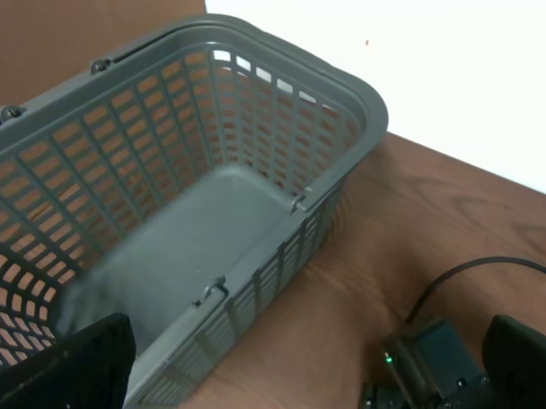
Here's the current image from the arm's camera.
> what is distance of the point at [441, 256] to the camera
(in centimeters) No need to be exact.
57 cm.
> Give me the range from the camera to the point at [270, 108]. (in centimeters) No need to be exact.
50 cm.
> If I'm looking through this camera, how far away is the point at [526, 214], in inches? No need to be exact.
24 in.
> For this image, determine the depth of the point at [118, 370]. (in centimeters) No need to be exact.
10 cm.
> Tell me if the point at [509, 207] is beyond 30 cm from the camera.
Yes.
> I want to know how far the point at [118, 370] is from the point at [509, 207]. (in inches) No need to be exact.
27 in.
